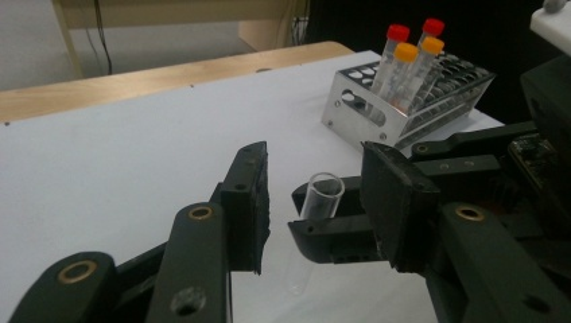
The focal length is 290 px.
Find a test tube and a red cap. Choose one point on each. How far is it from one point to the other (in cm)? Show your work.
Test tube: at (407, 50), depth ≈ 27.9 cm
Red cap: at (397, 34), depth ≈ 30.0 cm
Gap across the image ≈ 2.5 cm
Depth gap = 30.0 - 27.9 = 2.1 cm
Distance = sqrt(gap across the image^2 + depth gap^2) = sqrt(2.5^2 + 2.1^2) = 3.3 cm
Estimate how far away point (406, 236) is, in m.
0.076
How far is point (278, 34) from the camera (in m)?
1.837
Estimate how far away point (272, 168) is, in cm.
31.1
